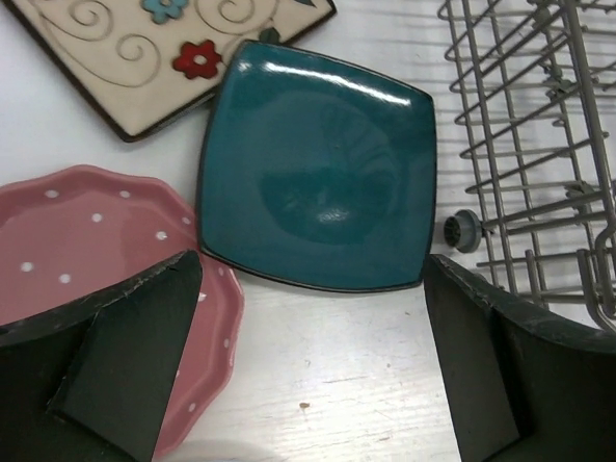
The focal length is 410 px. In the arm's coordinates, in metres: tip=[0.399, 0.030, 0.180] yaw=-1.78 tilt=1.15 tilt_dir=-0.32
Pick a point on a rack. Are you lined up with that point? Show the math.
Rack: pixel (555, 121)
Spot straight below the gripper: (264, 291)
Gap right in the image ~ 0.264 m
Gap up in the image ~ 0.162 m
Image right, in the arm's axes = (cos(yaw), sin(yaw)) = (cos(-1.78), sin(-1.78)) = (-0.208, -0.978)
Image up, in the arm's axes = (-sin(yaw), cos(yaw)) = (0.978, -0.208)
Move = gap right * image right + gap up * image up = 0.264 * (-0.208, -0.978) + 0.162 * (0.978, -0.208) = (0.104, -0.292) m
New position = tip + move = (0.399, 0.030) + (0.104, -0.292) = (0.503, -0.262) m
Length of the move = sqrt(0.104**2 + (-0.292)**2) = 0.310 m
Lined up (within 0.02 m)? 0.310 >= 0.02, so no
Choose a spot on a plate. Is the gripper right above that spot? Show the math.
Plate: pixel (317, 180)
Spot straight below the gripper: (264, 291)
Gap right in the image ~ 0.035 m
Gap up in the image ~ 0.084 m
Image right, in the arm's axes = (cos(yaw), sin(yaw)) = (cos(-1.78), sin(-1.78)) = (-0.208, -0.978)
Image up, in the arm's axes = (-sin(yaw), cos(yaw)) = (0.978, -0.208)
Move = gap right * image right + gap up * image up = 0.035 * (-0.208, -0.978) + 0.084 * (0.978, -0.208) = (0.075, -0.052) m
New position = tip + move = (0.399, 0.030) + (0.075, -0.052) = (0.474, -0.022) m
Length of the move = sqrt(0.075**2 + (-0.052)**2) = 0.091 m
Lined up (within 0.02 m)? 0.091 >= 0.02, so no
